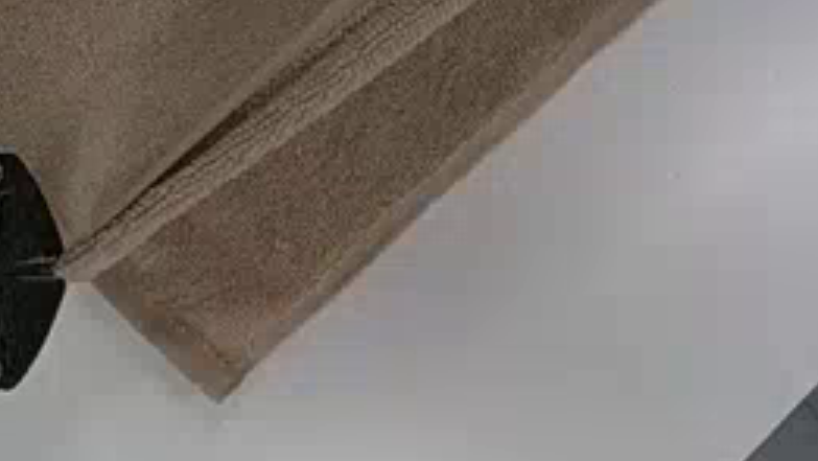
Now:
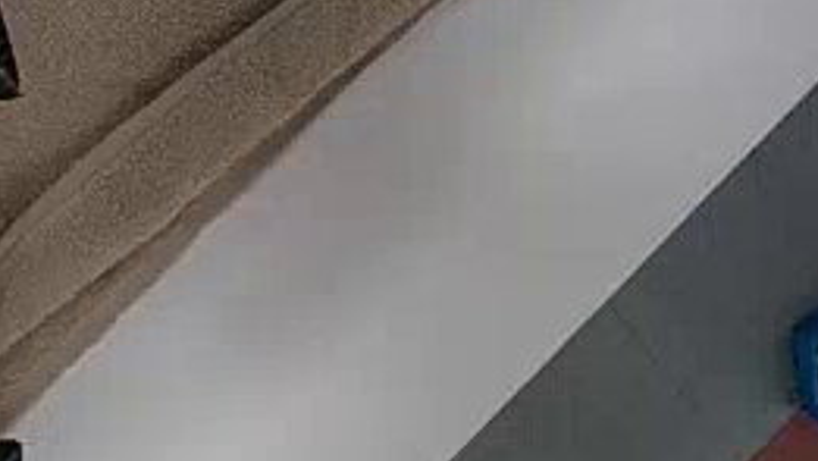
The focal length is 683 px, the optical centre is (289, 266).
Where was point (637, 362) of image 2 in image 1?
out of view
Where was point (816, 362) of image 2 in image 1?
out of view
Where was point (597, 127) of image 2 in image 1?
out of view
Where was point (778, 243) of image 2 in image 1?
out of view
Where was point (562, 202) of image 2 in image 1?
out of view
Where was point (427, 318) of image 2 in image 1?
out of view
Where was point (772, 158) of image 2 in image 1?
out of view
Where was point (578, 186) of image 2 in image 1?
out of view
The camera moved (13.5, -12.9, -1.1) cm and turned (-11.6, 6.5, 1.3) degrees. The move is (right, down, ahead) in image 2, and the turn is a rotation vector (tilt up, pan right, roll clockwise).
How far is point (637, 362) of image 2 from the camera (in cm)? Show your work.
In image 1: out of view, so can't triangulate
Depth ≈ 146.6 cm
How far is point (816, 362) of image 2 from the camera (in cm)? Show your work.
In image 1: out of view, so can't triangulate
Depth ≈ 152.9 cm
